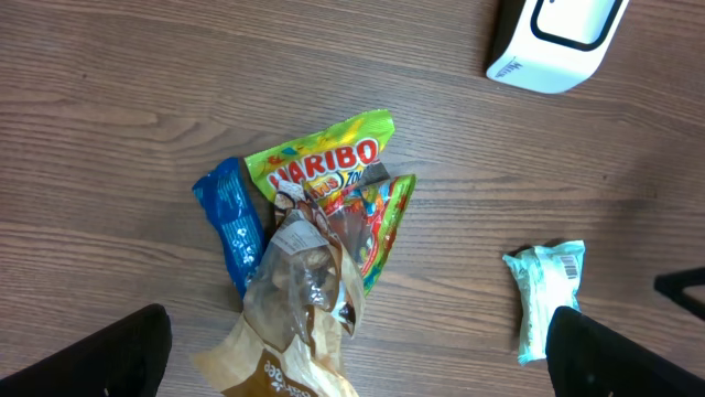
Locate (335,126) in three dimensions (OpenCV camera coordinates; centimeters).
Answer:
(-1.8, -7.0, 34.4)

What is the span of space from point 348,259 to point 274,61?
208 mm

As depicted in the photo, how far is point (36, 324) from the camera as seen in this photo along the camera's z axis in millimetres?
339

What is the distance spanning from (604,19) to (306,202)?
304 millimetres

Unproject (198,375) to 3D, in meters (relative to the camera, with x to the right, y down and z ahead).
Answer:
(-0.157, 0.177, 0.358)

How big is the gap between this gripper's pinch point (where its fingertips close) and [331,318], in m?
0.190

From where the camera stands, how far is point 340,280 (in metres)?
0.275

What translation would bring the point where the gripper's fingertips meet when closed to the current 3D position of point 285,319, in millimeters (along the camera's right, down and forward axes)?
(-50, 56, 172)

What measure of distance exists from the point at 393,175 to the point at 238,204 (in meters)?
0.156

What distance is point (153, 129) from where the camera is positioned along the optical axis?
342 mm

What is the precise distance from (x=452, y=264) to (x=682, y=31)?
1.202ft

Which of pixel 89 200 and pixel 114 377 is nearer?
pixel 114 377

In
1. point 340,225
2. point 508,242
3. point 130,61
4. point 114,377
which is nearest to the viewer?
point 114,377

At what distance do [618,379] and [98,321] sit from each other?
1.371 feet

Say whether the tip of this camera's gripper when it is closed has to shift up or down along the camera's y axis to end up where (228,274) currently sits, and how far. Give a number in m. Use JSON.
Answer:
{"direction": "down", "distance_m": 0.040}

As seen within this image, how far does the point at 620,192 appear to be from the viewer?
39.8 cm

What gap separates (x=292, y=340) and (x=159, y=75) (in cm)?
27.4

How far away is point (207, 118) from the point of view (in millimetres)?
347

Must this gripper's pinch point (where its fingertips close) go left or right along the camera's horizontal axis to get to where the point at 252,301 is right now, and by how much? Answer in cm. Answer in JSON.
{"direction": "left", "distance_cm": 8.2}

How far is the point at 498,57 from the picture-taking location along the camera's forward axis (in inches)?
13.33

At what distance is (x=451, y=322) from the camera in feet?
1.262

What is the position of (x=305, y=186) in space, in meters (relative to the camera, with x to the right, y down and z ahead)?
(-0.042, -0.011, 0.308)

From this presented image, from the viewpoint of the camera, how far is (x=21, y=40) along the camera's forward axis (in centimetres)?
32.5

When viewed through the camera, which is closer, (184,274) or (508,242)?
(184,274)

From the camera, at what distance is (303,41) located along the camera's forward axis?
1.158 feet

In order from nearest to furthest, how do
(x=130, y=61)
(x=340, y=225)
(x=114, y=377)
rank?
(x=114, y=377) → (x=340, y=225) → (x=130, y=61)

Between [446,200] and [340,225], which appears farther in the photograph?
[446,200]
